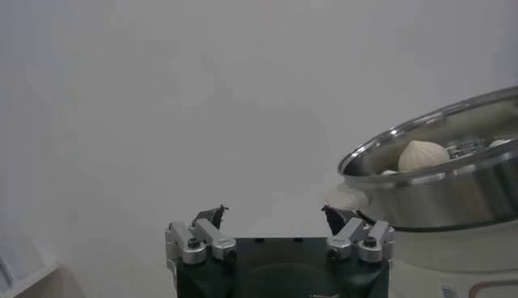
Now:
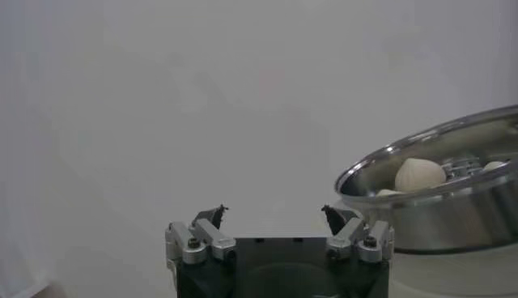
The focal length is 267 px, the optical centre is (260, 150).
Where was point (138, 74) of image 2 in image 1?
[140, 60]
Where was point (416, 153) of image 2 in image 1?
[420, 136]
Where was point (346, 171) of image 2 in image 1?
[349, 154]
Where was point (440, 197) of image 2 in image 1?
[443, 175]
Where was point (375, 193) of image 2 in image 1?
[379, 174]
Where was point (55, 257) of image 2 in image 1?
[64, 240]
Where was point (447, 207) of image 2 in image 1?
[449, 185]
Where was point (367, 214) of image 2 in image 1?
[370, 195]
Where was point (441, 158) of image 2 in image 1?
[445, 140]
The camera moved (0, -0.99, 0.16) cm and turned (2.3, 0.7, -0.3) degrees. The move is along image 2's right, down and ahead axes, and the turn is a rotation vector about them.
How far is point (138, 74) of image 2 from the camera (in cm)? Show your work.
Same point in image 1: (140, 60)
Lens distortion: small
Without the rotation = (140, 60) rotated by (-2.3, -0.7, 0.3) degrees = (138, 71)
Parallax in y = 71 - 74 = -3 px, too small to triangulate
Depth by eye ≈ 63.4 cm
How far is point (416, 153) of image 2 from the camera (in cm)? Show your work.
Same point in image 1: (420, 136)
Lens distortion: small
Without the rotation = (420, 136) rotated by (-2.3, -0.7, 0.3) degrees = (415, 148)
Parallax in y = 148 - 153 = -5 px, too small to triangulate
Depth by eye ≈ 47.8 cm
